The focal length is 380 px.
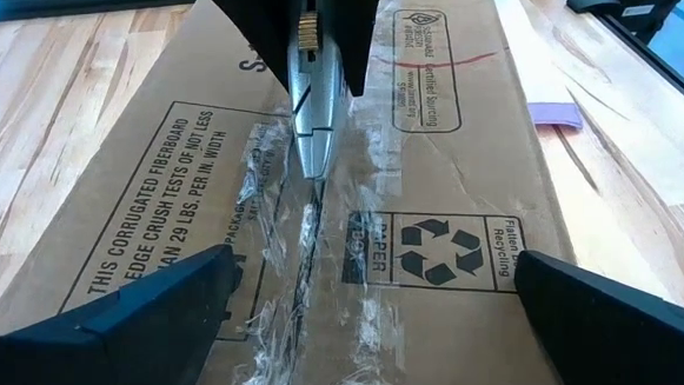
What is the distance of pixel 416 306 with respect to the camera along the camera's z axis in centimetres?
10.8

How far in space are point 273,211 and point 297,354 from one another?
0.159 ft

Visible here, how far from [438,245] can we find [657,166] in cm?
28.0

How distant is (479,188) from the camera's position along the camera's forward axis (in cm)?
13.4

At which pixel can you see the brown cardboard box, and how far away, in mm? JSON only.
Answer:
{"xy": [433, 211], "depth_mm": 129}

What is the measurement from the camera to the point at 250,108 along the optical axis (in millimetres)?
161

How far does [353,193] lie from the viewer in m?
0.134

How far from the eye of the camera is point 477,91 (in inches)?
6.60

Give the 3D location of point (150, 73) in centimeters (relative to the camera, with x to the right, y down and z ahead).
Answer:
(-8.8, -5.4, 17.4)

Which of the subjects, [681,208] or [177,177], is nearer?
[177,177]

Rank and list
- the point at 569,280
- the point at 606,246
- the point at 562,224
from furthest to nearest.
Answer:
the point at 606,246, the point at 562,224, the point at 569,280

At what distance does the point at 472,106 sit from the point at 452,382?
0.363 ft

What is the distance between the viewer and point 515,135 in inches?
5.87

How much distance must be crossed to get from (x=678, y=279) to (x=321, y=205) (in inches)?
9.81

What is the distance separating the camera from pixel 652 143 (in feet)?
1.016

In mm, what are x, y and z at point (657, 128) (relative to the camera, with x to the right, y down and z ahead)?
(265, -53, 319)

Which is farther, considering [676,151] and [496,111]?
[676,151]

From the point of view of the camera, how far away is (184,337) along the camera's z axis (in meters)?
0.080
